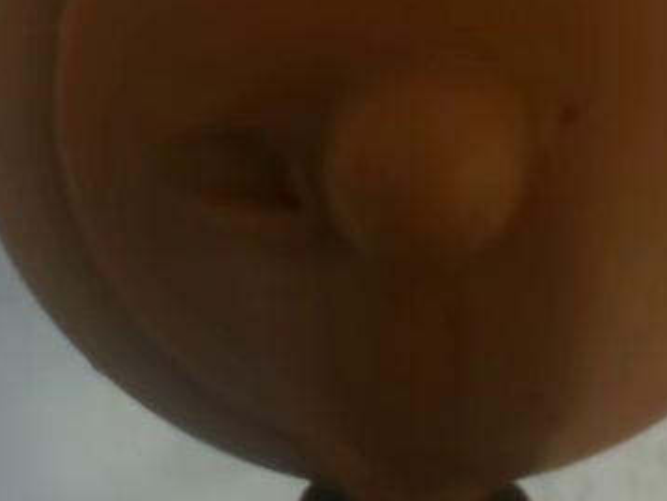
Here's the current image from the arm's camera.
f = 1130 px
Input: Estimate the true distance between the point at (619, 481) and the point at (653, 487).
Output: Just about 0.6 cm.
Input: Let me know the depth of the point at (21, 405).
Output: That's 19.7 cm.
Input: What is the distance between the camera and the point at (40, 453)?
Output: Roughly 20.0 cm.
Input: What is the distance between the point at (17, 297) and the point at (94, 414), measured point to point?
Output: It's about 2.4 cm.
Input: Is the point at (94, 414) less than 12 cm away from where the picture was taken?
Output: No
